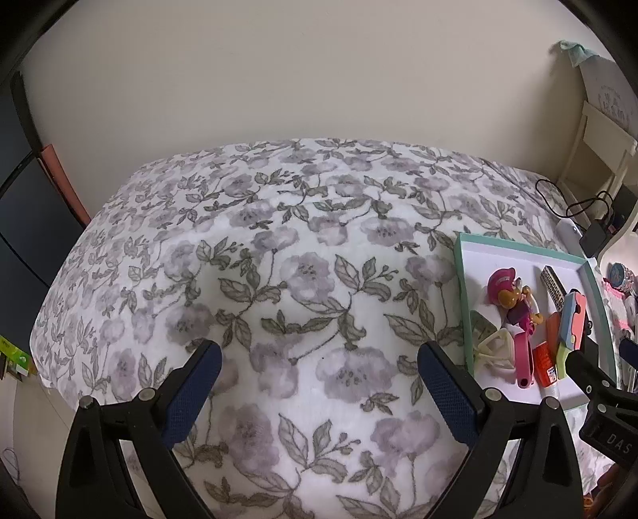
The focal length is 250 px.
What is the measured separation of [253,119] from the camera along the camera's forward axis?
20.53 inches

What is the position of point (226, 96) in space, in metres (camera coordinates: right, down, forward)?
(-0.235, -0.456, 0.474)

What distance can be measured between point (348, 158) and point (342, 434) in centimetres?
46.2

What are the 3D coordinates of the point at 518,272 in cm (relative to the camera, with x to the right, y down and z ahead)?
(28.6, -0.3, 26.4)

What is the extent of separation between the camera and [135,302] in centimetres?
30.0

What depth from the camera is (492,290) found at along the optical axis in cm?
20.6

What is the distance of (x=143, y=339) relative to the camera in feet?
0.865

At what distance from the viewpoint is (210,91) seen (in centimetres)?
46.3

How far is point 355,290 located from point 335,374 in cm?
10.0

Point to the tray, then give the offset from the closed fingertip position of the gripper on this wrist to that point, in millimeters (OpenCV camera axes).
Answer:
[463, 288], offset (166, -19, 115)

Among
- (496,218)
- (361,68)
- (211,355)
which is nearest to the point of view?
(211,355)

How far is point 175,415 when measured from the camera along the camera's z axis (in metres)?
0.062

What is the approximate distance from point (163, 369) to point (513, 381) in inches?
16.16

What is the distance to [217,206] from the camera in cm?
40.5

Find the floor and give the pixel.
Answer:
(24, 395)

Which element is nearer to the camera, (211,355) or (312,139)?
(211,355)

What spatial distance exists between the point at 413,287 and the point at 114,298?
1.515 feet

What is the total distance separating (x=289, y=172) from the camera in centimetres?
44.1

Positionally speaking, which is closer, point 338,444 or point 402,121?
point 338,444
